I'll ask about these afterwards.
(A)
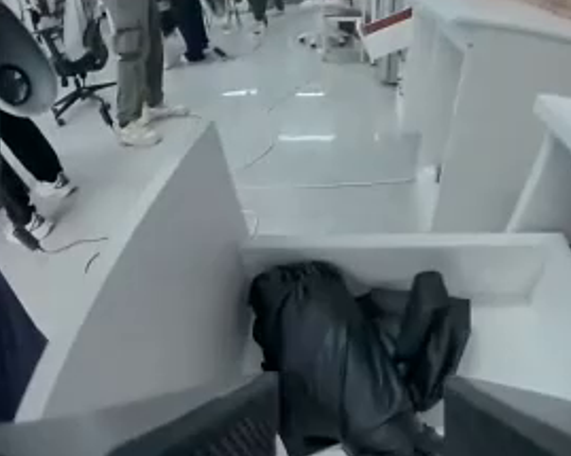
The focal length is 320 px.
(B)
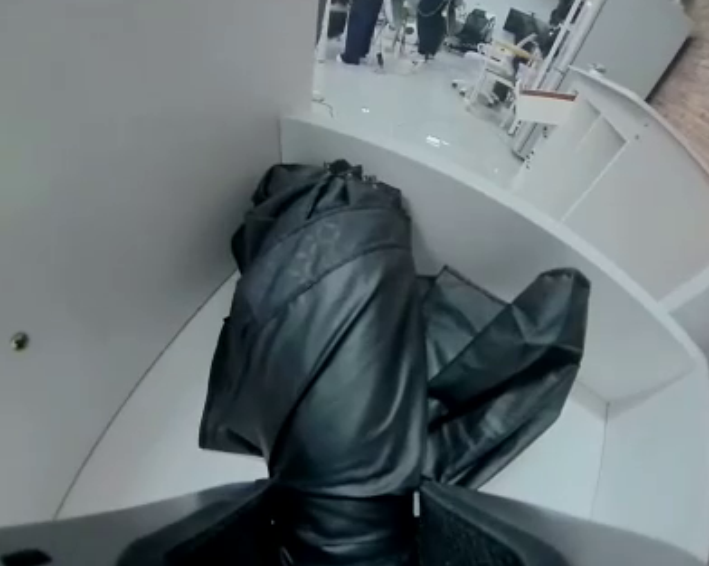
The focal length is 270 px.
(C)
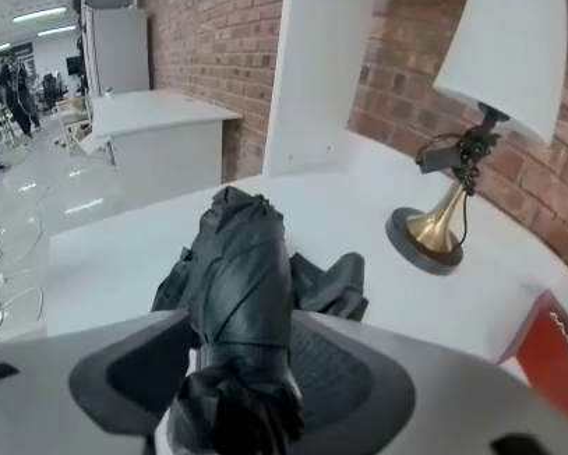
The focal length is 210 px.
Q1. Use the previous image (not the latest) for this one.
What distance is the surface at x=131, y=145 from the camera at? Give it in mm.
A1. About 82 mm

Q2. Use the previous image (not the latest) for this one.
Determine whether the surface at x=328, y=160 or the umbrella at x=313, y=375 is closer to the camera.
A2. The umbrella at x=313, y=375

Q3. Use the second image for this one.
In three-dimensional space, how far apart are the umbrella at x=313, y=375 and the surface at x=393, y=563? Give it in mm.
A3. About 73 mm

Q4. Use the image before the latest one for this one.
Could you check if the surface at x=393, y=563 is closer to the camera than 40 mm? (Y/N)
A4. N

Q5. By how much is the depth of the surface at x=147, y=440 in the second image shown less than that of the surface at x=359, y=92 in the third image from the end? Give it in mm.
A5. 1985 mm

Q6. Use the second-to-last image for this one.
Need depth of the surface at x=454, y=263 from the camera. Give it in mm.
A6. About 147 mm

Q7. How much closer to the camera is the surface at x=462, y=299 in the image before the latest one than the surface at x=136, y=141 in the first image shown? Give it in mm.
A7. 1685 mm

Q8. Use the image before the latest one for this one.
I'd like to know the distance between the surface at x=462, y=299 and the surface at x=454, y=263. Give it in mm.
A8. About 23 mm

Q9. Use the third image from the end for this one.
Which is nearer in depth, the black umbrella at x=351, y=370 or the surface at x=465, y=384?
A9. The surface at x=465, y=384

